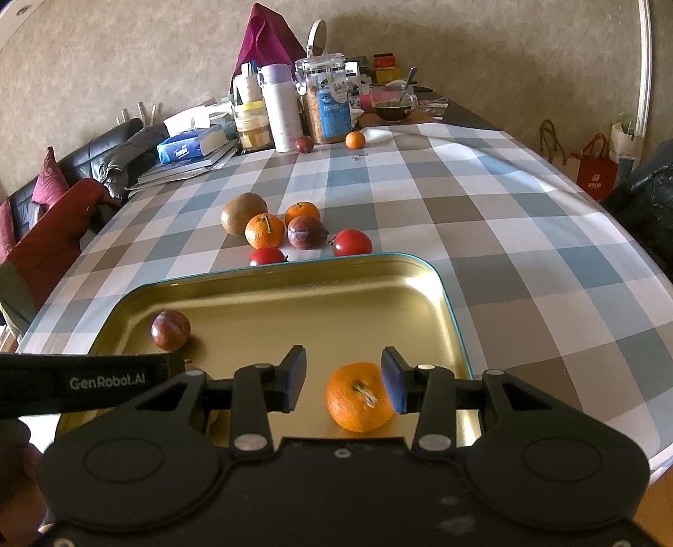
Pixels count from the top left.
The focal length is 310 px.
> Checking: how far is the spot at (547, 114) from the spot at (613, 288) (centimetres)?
192.4 centimeters
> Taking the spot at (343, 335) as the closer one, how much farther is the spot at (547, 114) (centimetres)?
125.0 centimeters
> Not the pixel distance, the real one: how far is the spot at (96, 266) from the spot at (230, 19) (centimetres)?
161.8 centimeters
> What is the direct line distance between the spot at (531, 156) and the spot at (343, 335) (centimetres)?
51.1 centimeters
